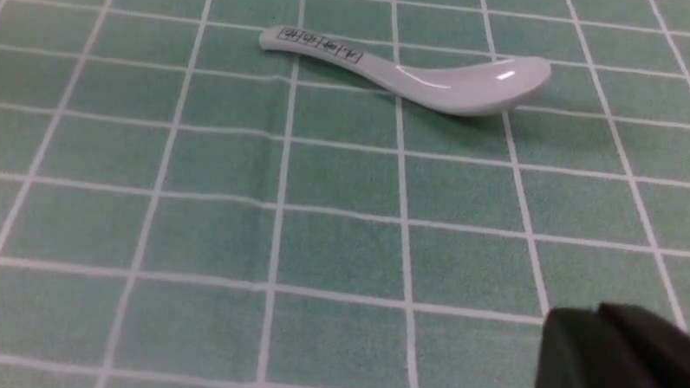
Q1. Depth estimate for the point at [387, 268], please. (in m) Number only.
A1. 0.277

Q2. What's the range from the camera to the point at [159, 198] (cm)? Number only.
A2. 28.8

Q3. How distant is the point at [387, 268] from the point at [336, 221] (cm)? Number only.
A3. 2.8

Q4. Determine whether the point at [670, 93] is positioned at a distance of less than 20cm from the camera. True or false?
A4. false

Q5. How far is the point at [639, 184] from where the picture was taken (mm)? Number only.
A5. 325

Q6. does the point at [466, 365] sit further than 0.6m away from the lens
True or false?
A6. false

